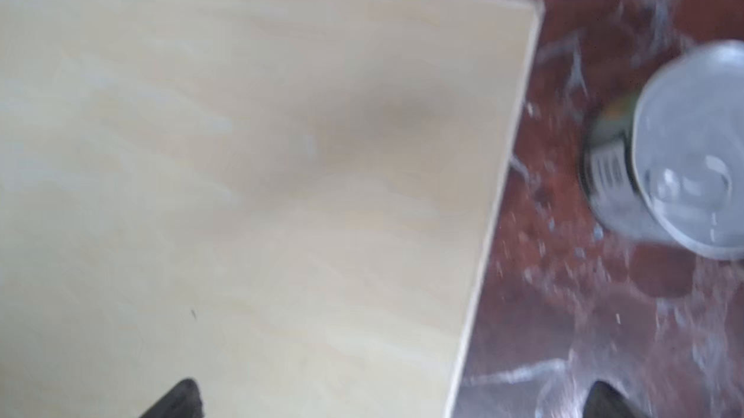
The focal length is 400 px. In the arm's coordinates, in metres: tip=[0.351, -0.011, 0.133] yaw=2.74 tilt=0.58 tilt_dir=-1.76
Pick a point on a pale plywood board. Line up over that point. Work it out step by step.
Pale plywood board: at (171, 159)
Spot straight below the gripper: (417, 317)
Gap right in the picture ≈ -0.124 m
Gap up in the picture ≈ 0.067 m
Picture right, in the arm's axes = (cos(yaw), sin(yaw)) = (cos(2.74), sin(2.74)) = (-0.920, 0.391)
Picture up, in the arm's axes = (-sin(yaw), cos(yaw)) = (-0.391, -0.920)
Move = gap right * picture right + gap up * picture up = -0.124 * (-0.920, 0.391) + 0.067 * (-0.391, -0.920) = (0.088, -0.110) m
Goal = tip + move = (0.351, -0.011) + (0.088, -0.110) = (0.439, -0.121) m
Length of the move = sqrt(0.088^2 + (-0.110)^2) = 0.141 m
Lined up already (within 0.02 m)? 0.141 >= 0.02, so no
